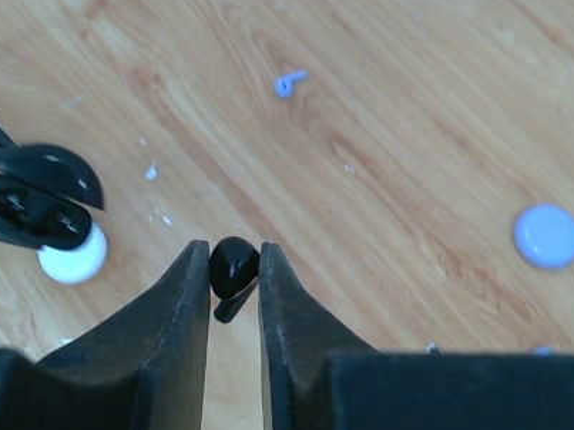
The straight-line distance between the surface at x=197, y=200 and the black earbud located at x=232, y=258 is 30.6cm.
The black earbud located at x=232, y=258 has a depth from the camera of 13.9cm.
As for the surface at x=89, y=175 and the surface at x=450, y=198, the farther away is the surface at x=450, y=198.
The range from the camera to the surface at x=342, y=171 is 45.6cm.
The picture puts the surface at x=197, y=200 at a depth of 43.9cm.
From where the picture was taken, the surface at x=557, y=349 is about 43.3cm away.
